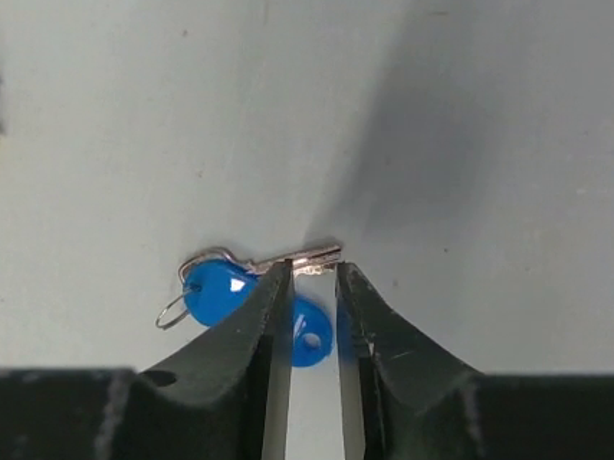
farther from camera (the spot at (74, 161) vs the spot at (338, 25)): The spot at (74, 161).
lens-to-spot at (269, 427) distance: 83 mm.
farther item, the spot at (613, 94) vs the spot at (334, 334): The spot at (334, 334).
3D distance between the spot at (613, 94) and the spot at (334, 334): 102 mm.
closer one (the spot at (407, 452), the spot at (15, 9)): The spot at (407, 452).
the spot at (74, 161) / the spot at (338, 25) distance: 97 mm.
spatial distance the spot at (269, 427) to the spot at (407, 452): 36 mm.
